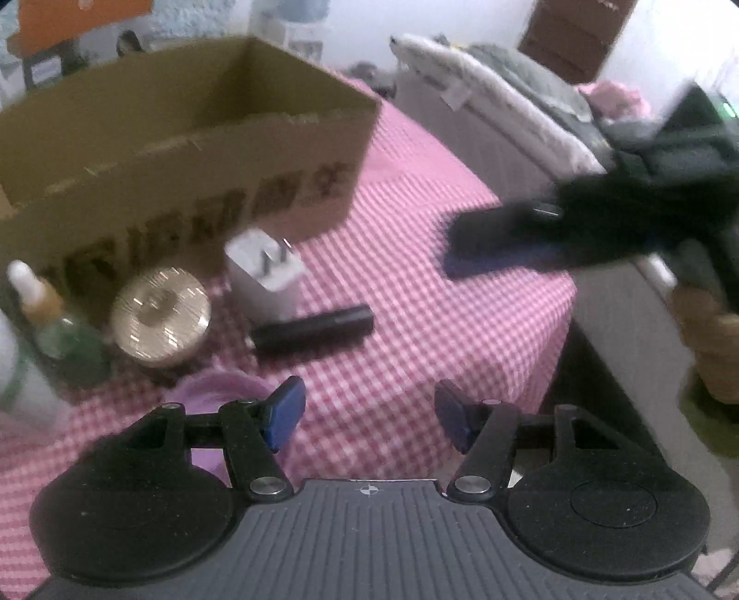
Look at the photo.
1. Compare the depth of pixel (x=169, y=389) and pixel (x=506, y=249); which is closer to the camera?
Going with pixel (x=506, y=249).
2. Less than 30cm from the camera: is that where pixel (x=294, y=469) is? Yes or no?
Yes.
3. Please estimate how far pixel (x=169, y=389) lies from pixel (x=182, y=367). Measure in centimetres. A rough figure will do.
Straight line: 2cm.
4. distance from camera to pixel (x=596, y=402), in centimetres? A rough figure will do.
That's 56cm.
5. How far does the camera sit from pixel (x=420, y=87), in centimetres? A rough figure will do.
65cm, roughly.
